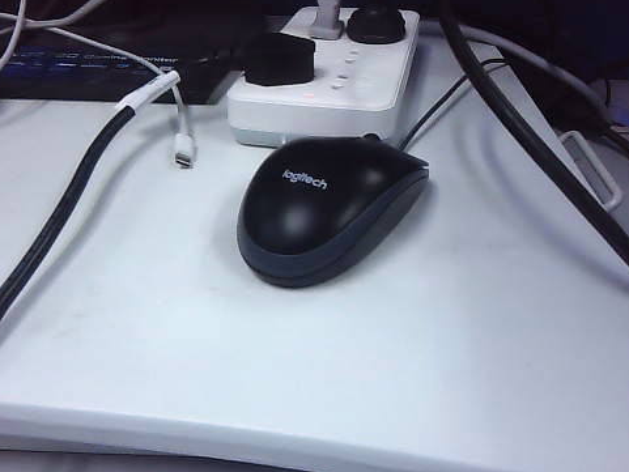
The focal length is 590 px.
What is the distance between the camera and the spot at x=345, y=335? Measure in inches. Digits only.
8.4

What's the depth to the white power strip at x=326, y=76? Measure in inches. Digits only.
13.2

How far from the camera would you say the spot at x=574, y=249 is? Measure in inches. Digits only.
10.1

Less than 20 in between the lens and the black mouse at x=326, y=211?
yes

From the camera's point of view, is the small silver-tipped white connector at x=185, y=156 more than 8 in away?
yes

